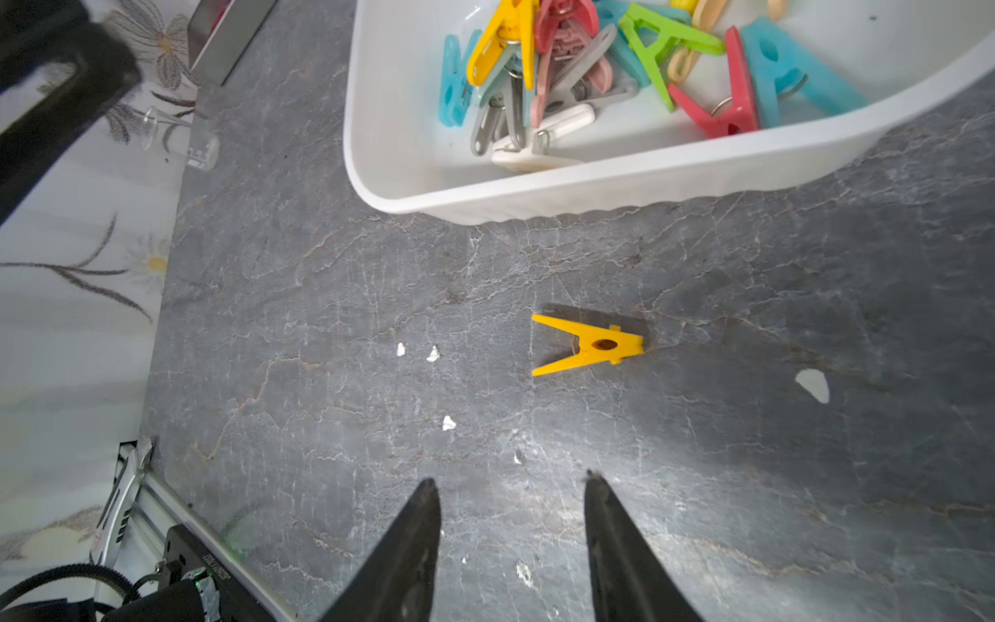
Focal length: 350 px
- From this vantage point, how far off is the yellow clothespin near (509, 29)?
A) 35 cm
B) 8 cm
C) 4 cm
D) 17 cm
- D) 17 cm
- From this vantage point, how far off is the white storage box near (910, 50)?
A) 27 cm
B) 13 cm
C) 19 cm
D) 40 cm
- B) 13 cm
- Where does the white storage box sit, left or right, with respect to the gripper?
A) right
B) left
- A) right
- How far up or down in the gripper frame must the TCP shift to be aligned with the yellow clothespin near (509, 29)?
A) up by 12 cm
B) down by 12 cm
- A) up by 12 cm
